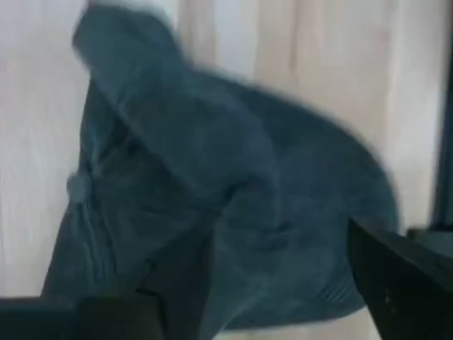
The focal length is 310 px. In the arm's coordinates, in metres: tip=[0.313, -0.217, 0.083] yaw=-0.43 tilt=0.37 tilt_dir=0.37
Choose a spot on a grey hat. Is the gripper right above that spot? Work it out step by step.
Grey hat: pixel (219, 189)
Spot straight below the gripper: (255, 209)
Offset right in the picture ≈ -0.015 m
Offset up in the picture ≈ 0.009 m
Picture right, in the arm's axes = (cos(yaw), sin(yaw)) = (cos(-0.43), sin(-0.43)) = (0.909, -0.417)
Picture up, in the arm's axes = (-sin(yaw), cos(yaw)) = (0.417, 0.909)
Move = offset right × picture right + offset up × picture up = -0.015 × (0.909, -0.417) + 0.009 × (0.417, 0.909) = (-0.010, 0.014) m
Goal = tip + move = (0.313, -0.217) + (-0.010, 0.014) = (0.303, -0.203) m
Distance to move = √((-0.010)² + 0.014²) = 0.017 m
Lined up (within 0.02 m)? 0.017 < 0.02, so yes
